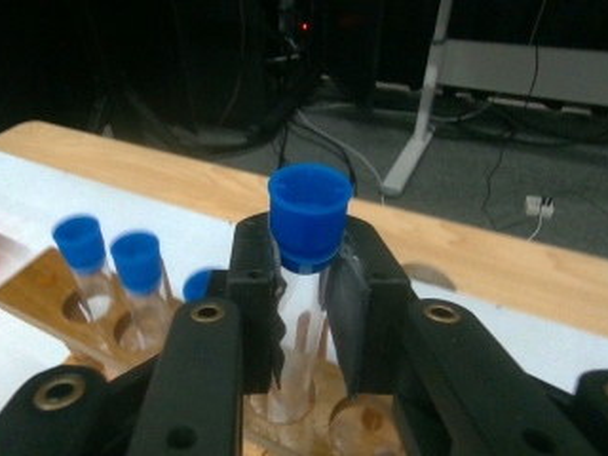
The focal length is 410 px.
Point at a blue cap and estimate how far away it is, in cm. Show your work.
Position in the image: (308, 187)
Opposite edges: (309, 164), (309, 272)
Size in pixels = 272 − 164 = 108 px
Physical size ≈ 1.9 cm
Distance from the camera = focal length × physical size / size in pixels = 410 × 1.9 / 108 = 7.2 cm
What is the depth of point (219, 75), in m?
1.463
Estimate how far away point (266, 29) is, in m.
1.625
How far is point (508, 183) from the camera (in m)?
1.384
